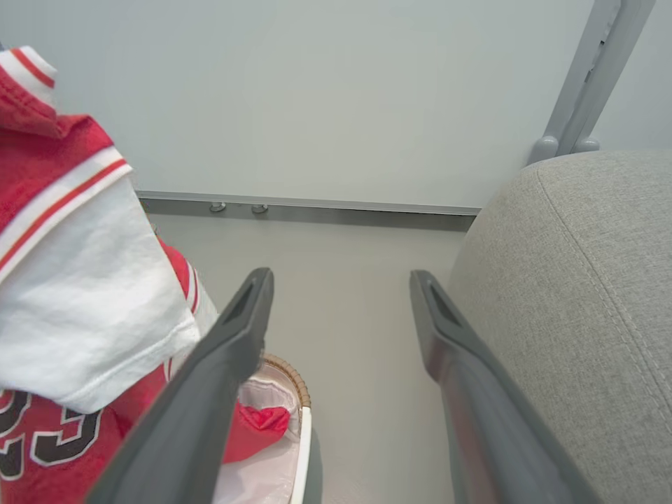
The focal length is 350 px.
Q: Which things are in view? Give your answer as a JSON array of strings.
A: ["red and white clothing", "basket", "grey upholstered furniture", "pale panel", "grey floor", "gripper fingers"]
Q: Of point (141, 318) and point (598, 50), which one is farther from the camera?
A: point (598, 50)
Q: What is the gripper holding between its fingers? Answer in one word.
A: Nothing
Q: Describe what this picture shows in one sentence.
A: A gripper's two open grey fingers reach over a grey floor, with red and white clothing draped over a basket on the left, a grey upholstered piece of furniture on the right and a pale panel behind.
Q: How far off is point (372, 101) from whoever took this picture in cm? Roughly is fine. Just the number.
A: 57
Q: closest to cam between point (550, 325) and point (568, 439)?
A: point (568, 439)
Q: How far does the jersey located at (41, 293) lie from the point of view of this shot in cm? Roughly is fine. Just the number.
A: 16
